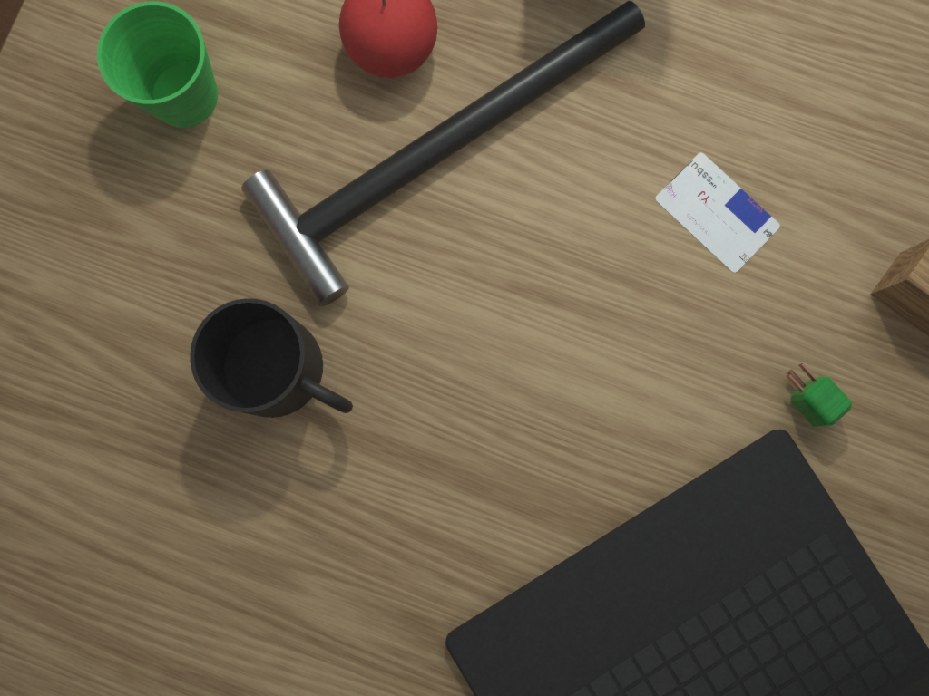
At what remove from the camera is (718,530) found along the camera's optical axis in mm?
677

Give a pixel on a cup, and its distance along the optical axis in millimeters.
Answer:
[159, 62], 718 millimeters

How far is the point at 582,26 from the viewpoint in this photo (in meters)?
0.737

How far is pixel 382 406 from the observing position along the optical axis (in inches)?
27.59

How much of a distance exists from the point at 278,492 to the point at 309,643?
11.4 cm

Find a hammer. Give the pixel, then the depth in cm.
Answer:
(422,154), 69.9 cm

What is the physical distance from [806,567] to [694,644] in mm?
100

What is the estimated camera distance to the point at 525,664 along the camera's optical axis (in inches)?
26.22

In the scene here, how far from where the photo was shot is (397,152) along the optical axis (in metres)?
0.704

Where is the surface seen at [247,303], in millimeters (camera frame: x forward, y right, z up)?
(630, -149, 31)

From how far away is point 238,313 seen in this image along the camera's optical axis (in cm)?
65.5

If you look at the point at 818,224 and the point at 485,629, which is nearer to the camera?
the point at 485,629

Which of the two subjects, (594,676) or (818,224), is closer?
(594,676)

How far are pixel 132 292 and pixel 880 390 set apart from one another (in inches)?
22.89

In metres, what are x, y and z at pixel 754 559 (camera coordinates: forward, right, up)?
(0.675, 0.213, -0.156)

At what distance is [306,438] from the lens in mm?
698

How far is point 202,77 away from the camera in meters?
0.664

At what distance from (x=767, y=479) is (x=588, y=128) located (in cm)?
30.4

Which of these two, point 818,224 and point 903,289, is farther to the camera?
point 818,224
